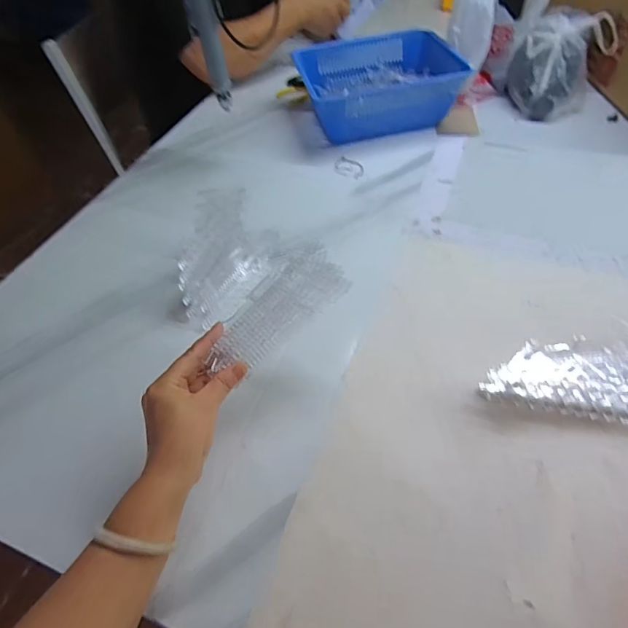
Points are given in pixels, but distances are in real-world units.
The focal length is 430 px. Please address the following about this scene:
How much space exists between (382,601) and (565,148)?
773mm

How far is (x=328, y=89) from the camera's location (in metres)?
0.881

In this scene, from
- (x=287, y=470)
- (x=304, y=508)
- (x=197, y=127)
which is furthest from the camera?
(x=197, y=127)

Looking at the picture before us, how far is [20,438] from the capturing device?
0.492 metres

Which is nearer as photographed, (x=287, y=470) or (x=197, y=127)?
(x=287, y=470)

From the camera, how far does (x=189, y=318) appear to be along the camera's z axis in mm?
579

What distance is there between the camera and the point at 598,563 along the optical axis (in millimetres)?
371

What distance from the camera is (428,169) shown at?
750mm

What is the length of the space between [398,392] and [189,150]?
0.668 m

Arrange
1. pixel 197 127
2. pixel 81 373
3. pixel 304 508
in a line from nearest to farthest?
pixel 304 508 < pixel 81 373 < pixel 197 127

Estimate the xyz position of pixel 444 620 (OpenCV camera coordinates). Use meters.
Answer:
(0.108, 0.252, 0.357)

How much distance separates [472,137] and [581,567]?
69.6cm

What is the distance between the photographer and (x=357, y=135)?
0.784 metres

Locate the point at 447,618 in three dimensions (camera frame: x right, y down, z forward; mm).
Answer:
(110, 251, 357)

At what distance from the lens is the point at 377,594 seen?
0.375 m

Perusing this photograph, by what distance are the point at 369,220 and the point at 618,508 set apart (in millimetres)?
474

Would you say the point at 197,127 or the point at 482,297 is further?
the point at 197,127

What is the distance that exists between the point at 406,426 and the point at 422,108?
59.9cm

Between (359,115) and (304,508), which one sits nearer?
(304,508)

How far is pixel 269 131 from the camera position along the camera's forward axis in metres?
0.894

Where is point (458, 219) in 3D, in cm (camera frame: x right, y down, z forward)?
(22.4, -14.6, 67.1)

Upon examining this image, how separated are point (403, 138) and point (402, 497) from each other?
0.651m

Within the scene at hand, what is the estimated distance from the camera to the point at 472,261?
611 mm
